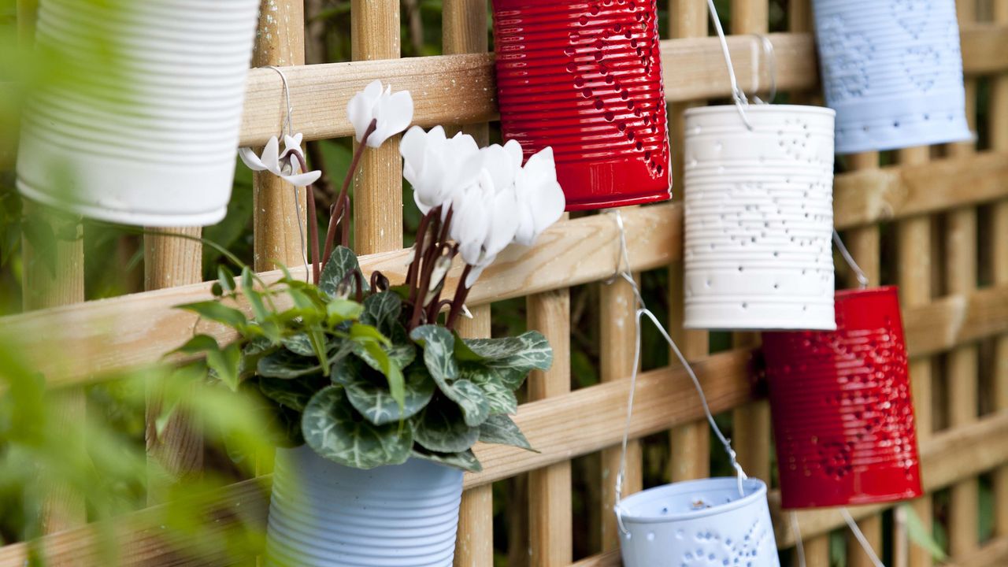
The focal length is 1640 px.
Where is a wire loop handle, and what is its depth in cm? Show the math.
Pixel: (636, 365)
Edge pixels: (618, 210), (739, 494)
Span in pixels = √((739 - 618)² + (494 - 210)²) = 309 px
Real span ≈ 16.1 cm
Distance = focal length × real span / span in pixels = 1640 × 16.1 / 309 = 85.4 cm
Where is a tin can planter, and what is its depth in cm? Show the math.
Pixel: (759, 218)
Edge pixels: (759, 105), (759, 329)
Span in pixels = 329 - 105 = 224 px
Real span ≈ 11.3 cm
Distance = focal length × real span / span in pixels = 1640 × 11.3 / 224 = 82.7 cm
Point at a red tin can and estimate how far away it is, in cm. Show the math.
Pixel: (844, 406)
Edge pixels: (842, 503), (850, 290)
Span in pixels = √((850 - 842)² + (503 - 290)²) = 213 px
Real span ≈ 11.6 cm
Distance = focal length × real span / span in pixels = 1640 × 11.6 / 213 = 89.3 cm
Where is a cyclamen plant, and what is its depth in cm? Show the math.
Pixel: (379, 327)
Edge pixels: (309, 445), (494, 146)
Span in pixels = √((494 - 309)² + (445 - 146)²) = 352 px
Real span ≈ 13.9 cm
Distance = focal length × real span / span in pixels = 1640 × 13.9 / 352 = 64.8 cm
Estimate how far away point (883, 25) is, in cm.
88.3
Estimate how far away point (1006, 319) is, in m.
1.161
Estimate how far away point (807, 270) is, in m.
0.830
